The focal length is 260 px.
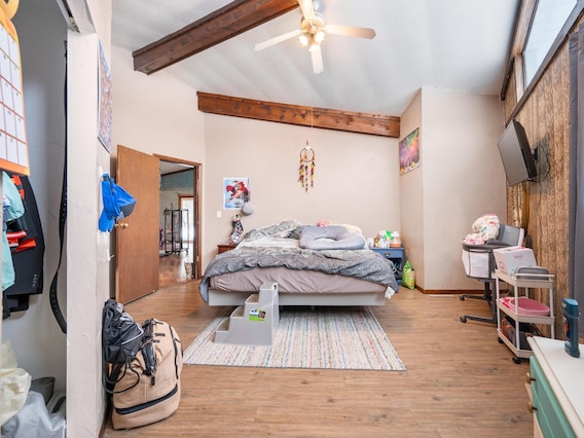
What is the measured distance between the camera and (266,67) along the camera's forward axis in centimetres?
338

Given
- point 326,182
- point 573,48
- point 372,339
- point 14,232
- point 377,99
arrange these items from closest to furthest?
point 14,232 < point 573,48 < point 372,339 < point 377,99 < point 326,182

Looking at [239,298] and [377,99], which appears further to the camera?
[377,99]

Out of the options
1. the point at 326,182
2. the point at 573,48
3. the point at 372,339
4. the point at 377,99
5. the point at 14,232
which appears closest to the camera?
the point at 14,232

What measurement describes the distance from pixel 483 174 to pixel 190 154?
414 centimetres

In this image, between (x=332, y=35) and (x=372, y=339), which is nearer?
(x=372, y=339)

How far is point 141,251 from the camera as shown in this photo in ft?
10.9

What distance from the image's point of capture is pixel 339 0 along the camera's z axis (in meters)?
2.33

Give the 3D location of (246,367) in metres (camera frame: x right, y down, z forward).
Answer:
(-0.30, 0.99, 1.73)

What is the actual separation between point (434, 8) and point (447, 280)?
2891mm

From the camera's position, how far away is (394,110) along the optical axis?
12.9 feet

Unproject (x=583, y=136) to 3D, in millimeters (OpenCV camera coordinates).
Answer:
(1541, -437, 1344)

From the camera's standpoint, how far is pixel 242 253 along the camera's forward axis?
99.9 inches

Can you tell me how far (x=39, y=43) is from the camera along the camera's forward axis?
1.29 meters

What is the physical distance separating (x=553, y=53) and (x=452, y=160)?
1.51 m

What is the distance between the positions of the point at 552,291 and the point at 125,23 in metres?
4.57

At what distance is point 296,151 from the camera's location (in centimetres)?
435

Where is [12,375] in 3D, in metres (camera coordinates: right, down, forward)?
(-1.03, 0.58, 0.98)

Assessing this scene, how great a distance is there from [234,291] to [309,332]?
2.44 ft

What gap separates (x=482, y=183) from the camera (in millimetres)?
3176

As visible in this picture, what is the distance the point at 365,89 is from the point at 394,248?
2.26m

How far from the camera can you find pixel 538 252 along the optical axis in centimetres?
209

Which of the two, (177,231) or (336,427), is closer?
(336,427)
